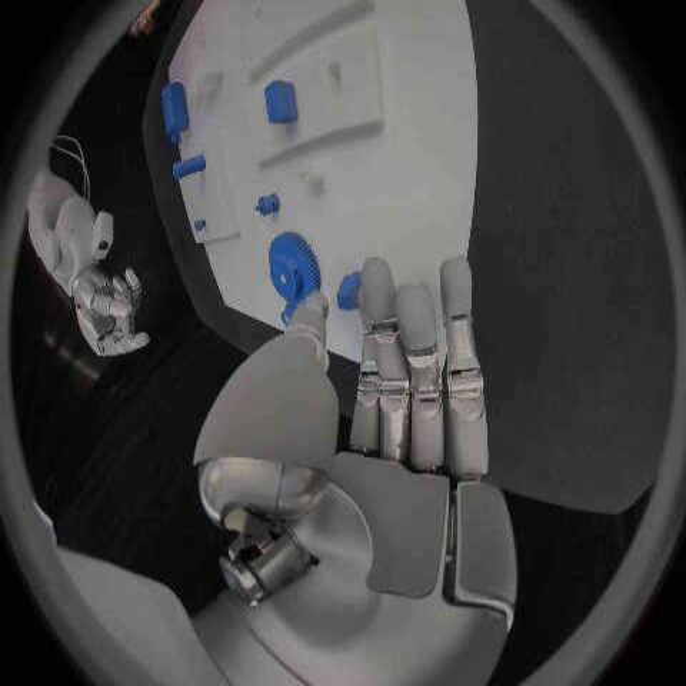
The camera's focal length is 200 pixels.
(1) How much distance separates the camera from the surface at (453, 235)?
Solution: Estimated at 10.3 cm.
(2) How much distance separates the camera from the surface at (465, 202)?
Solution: Estimated at 9.0 cm.
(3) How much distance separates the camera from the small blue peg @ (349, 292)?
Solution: Estimated at 14.5 cm.
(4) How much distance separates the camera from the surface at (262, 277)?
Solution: Estimated at 23.0 cm.
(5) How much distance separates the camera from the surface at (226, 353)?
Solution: Estimated at 92.3 cm.
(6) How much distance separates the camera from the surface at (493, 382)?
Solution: Estimated at 14.3 cm.
